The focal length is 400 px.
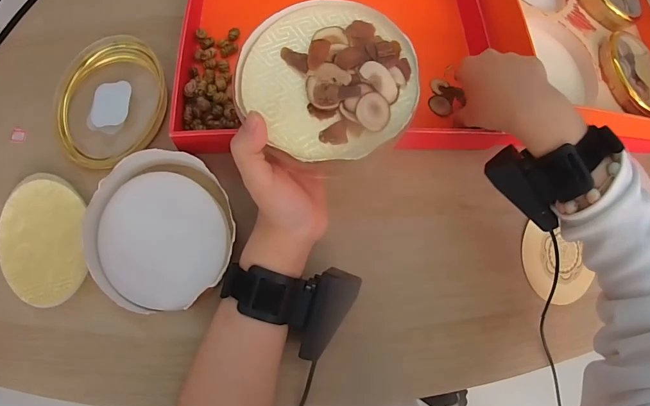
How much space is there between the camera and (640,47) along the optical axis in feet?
1.17

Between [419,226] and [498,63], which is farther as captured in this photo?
[419,226]

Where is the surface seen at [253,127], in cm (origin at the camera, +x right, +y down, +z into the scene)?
(-4.0, -4.1, 21.4)

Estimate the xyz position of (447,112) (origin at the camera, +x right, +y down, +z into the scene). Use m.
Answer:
(0.114, -0.085, 0.353)

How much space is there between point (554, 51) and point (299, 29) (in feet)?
0.98

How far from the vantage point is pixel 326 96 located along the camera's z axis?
22.8 cm

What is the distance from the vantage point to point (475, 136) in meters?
0.36

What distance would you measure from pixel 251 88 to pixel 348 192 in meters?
0.13

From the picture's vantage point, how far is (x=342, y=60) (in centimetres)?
23.3

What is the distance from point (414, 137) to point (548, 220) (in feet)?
0.46

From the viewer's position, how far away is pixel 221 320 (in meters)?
0.26

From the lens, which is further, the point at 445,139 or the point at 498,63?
the point at 445,139

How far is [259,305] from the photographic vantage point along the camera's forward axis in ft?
0.83

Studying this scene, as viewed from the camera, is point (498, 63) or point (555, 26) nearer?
point (498, 63)

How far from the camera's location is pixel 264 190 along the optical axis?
0.24 metres

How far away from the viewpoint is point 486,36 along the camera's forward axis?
1.105ft

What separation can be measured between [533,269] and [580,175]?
0.16 m

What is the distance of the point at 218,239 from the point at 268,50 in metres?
0.14

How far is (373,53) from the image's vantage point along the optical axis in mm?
235

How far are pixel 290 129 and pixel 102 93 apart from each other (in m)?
0.21

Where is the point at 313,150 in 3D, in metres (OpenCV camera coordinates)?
(-0.007, -0.030, 0.227)
